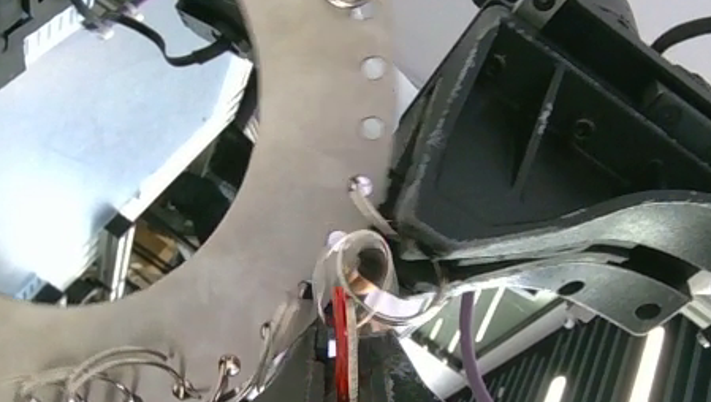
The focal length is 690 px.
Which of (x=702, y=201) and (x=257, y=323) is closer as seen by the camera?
(x=257, y=323)

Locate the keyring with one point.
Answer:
(312, 92)

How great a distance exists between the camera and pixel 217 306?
0.512 ft

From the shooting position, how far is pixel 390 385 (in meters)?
0.100

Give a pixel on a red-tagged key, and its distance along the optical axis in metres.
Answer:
(339,336), 0.126 metres

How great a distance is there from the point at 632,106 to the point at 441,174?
0.072 meters

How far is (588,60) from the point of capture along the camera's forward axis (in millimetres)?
189

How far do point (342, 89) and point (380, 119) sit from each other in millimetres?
11

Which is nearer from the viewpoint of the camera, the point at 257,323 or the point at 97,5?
the point at 257,323

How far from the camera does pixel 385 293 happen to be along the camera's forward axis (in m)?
0.145

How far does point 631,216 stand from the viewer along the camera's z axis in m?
0.170

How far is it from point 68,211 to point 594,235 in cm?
63.6

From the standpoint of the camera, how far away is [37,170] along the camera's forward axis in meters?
0.581

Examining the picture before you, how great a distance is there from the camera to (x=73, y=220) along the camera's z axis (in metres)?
0.728

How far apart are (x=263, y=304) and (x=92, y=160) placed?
57.7cm

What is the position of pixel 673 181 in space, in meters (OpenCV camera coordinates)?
(0.088, -0.005, 0.189)

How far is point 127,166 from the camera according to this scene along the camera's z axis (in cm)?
77.6

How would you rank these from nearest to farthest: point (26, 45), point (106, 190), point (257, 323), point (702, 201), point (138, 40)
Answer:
point (257, 323) < point (702, 201) < point (26, 45) < point (138, 40) < point (106, 190)

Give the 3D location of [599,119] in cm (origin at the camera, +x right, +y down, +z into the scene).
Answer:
(6.5, -2.2, 18.4)
